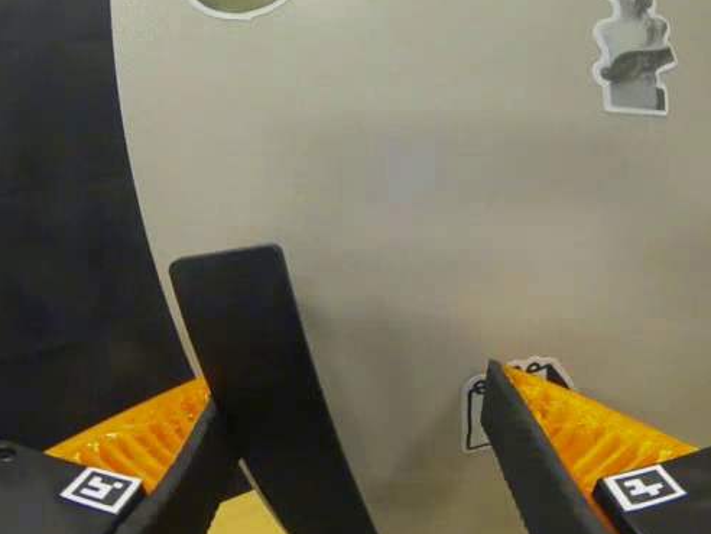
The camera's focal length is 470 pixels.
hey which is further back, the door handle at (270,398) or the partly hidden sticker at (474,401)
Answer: partly hidden sticker
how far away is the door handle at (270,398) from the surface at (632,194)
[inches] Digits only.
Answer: 5.6
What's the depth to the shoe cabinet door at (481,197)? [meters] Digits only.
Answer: 0.148
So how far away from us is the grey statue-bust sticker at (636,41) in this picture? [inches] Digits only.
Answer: 5.4
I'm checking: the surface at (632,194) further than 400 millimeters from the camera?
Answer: nope
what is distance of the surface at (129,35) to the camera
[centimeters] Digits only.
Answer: 13.1
